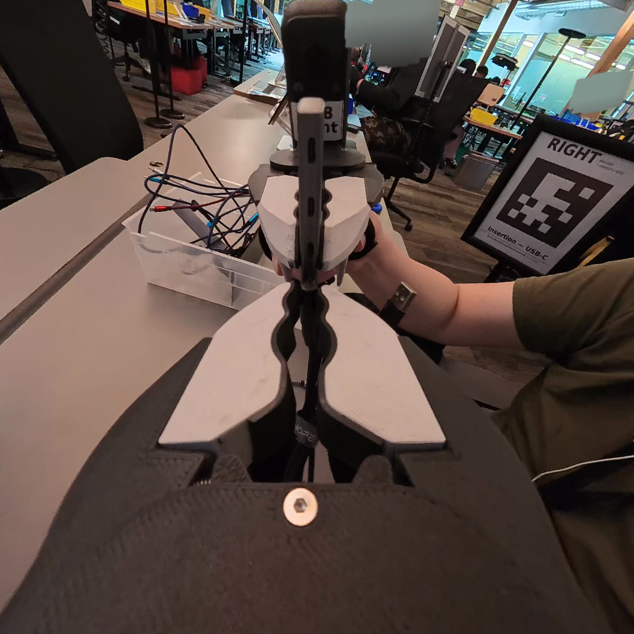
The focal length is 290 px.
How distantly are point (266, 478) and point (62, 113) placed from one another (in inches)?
37.68

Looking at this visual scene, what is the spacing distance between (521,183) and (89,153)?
1.108 m

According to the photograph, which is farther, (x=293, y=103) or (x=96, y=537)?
(x=293, y=103)

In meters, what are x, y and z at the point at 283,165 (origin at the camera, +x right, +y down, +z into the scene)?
(-0.024, -0.109, 0.200)

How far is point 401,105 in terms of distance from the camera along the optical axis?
1.703 meters

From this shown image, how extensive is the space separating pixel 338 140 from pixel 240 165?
0.783 m

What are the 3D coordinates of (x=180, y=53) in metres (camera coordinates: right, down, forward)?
(-1.755, -3.415, 3.533)

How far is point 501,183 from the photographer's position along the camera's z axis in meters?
0.703

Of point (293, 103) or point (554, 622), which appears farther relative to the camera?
point (293, 103)

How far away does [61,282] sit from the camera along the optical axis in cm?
38.5

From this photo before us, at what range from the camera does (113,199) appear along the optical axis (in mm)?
548

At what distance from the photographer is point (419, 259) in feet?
7.204

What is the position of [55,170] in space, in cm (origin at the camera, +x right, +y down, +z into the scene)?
(-171.0, -96.6, 179.9)

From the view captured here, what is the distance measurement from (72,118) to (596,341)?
45.01 inches

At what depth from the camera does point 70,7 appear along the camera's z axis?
71.5 cm

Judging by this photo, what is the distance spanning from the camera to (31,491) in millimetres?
239

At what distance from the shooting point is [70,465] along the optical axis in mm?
257

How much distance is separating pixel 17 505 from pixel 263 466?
7.77 inches

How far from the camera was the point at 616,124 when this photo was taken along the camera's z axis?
12.872 feet

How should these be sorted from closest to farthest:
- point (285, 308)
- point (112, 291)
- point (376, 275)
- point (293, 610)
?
point (293, 610) < point (285, 308) < point (376, 275) < point (112, 291)

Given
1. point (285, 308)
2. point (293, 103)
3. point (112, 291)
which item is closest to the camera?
point (285, 308)

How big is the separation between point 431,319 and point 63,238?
22.87 inches
